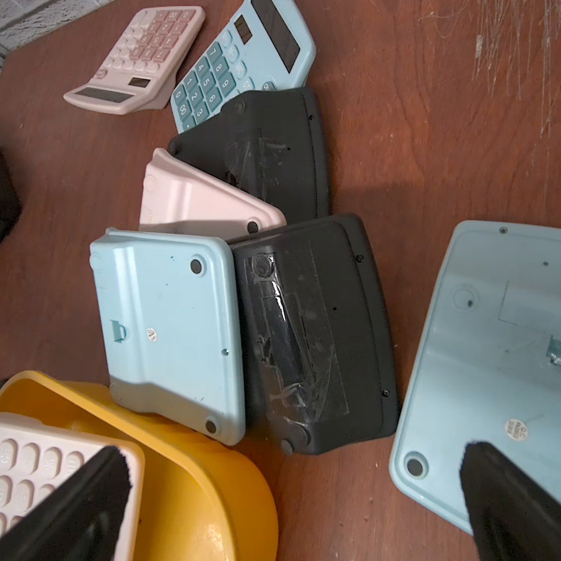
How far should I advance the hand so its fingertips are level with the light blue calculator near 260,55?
26.2cm.
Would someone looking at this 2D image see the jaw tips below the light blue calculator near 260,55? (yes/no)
Yes.
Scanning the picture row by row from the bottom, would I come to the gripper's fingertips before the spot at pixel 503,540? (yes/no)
No.
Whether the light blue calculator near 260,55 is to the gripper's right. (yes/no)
No.
